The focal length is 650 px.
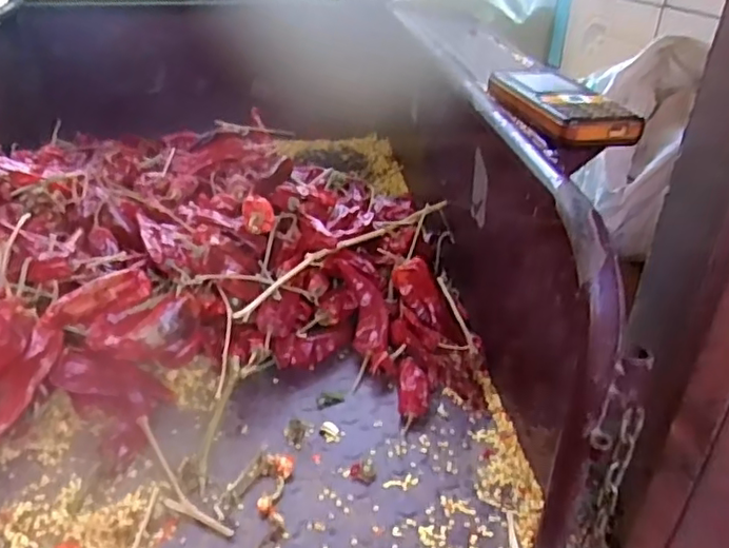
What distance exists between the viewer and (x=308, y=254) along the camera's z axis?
60.2 centimetres

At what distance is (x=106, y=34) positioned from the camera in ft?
3.042

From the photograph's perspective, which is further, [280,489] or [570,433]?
[280,489]

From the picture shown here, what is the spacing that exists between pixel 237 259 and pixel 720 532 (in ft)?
1.765

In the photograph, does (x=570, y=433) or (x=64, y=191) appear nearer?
(x=570, y=433)

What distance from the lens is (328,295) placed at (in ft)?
1.973

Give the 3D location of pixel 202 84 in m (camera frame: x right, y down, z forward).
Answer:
(-0.243, -0.284, 0.977)

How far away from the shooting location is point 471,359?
548 millimetres

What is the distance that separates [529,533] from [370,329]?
221 mm

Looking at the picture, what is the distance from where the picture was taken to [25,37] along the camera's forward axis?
882 mm

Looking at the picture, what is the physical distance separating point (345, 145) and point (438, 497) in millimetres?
672

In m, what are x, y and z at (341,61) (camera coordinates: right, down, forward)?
(-0.035, -0.328, 1.007)

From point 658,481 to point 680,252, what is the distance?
254mm

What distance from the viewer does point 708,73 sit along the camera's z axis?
686 mm

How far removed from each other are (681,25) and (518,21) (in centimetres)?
44.2

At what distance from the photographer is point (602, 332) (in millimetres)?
333

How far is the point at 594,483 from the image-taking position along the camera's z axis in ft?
3.158

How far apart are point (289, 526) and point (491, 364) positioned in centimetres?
22.0

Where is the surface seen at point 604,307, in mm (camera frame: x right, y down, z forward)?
(122, 17, 330)

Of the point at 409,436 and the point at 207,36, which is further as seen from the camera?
the point at 207,36

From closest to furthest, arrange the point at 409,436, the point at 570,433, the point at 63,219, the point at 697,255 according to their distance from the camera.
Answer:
the point at 570,433
the point at 409,436
the point at 63,219
the point at 697,255

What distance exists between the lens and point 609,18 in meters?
1.479

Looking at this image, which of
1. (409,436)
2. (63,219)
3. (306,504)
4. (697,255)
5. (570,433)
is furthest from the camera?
(697,255)
